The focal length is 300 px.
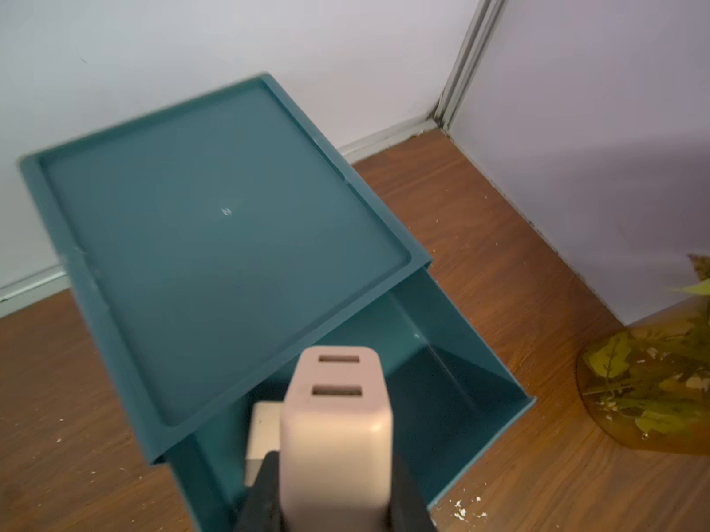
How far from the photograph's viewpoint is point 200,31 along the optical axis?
0.305 m

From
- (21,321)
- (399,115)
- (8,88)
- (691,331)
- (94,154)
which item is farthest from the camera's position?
(399,115)

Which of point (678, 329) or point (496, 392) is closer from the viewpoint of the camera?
point (496, 392)

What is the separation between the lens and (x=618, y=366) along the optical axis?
14.79 inches

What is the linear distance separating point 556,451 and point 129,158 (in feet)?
1.715

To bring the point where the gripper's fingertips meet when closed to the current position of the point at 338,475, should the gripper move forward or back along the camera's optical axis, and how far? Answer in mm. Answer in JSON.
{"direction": "back", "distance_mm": 37}

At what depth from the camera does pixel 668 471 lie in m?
0.379

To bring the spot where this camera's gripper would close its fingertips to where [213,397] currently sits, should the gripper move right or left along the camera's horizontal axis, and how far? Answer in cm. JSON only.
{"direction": "left", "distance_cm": 6.7}

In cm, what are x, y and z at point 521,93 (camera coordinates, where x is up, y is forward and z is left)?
(25.7, 49.8, -26.6)

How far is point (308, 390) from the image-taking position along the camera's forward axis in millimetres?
68

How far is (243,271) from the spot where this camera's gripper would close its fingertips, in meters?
0.114

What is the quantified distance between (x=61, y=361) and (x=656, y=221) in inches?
30.80

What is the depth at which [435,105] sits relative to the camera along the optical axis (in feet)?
2.011

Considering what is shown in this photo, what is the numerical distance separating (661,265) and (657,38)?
0.267m

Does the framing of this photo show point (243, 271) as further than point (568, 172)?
No

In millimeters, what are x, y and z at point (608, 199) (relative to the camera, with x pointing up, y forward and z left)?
(90, 450, -369)

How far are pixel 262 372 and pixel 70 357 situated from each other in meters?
0.364

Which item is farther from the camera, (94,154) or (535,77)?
(535,77)

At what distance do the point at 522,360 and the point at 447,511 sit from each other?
20.7cm

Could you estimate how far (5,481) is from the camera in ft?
0.932

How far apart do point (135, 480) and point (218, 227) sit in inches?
11.85

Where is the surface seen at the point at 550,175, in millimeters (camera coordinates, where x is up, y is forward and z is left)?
(135, 497, -315)

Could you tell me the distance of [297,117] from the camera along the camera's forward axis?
228 mm

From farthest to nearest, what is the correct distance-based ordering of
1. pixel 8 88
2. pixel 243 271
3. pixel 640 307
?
pixel 640 307
pixel 8 88
pixel 243 271

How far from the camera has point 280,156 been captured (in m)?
0.214

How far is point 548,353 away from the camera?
1.399ft

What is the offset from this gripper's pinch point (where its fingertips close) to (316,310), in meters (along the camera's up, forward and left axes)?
(0.030, 0.076, 0.020)
